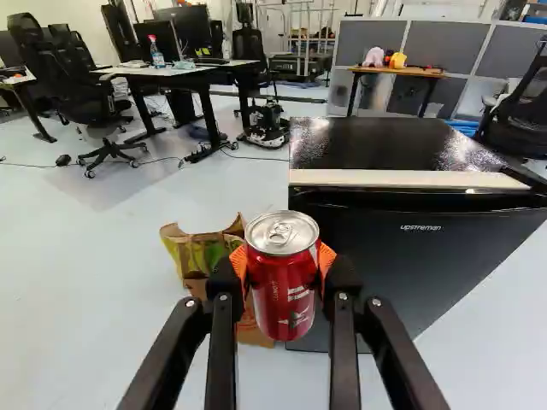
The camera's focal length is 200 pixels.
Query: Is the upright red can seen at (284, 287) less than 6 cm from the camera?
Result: no
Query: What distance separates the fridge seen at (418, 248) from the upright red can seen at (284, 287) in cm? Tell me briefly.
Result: Just about 36.6 cm.
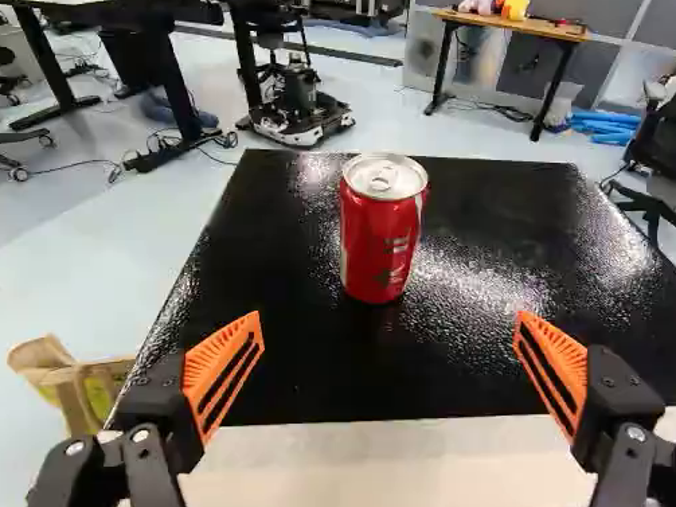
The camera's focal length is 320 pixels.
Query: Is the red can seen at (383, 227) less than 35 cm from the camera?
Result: yes
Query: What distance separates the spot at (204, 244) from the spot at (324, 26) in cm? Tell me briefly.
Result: Just about 566.7 cm.
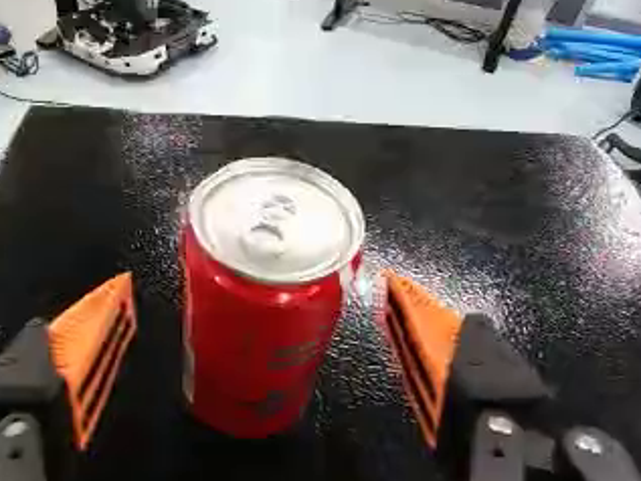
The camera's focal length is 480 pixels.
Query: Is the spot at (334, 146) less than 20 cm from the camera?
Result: no
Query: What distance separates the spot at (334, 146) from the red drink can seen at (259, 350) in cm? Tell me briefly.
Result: Just about 23.9 cm.
